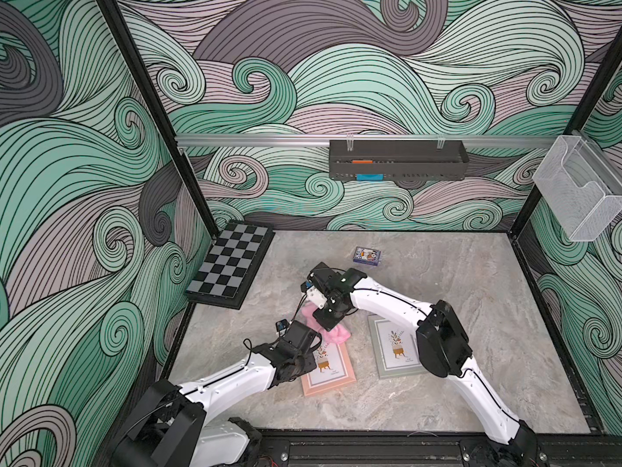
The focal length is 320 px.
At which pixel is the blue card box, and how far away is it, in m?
(362, 255), 1.139 m
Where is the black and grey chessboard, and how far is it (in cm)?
(224, 279), 104.6 cm
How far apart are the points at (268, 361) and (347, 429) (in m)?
0.342
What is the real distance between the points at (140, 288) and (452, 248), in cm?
101.5
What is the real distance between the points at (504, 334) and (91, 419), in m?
1.071
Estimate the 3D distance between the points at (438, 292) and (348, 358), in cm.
38.1
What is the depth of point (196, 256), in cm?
115.4
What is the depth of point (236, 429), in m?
0.642
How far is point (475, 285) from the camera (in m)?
1.087
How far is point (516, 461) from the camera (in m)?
0.643
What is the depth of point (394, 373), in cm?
86.7
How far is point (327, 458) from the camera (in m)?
0.760
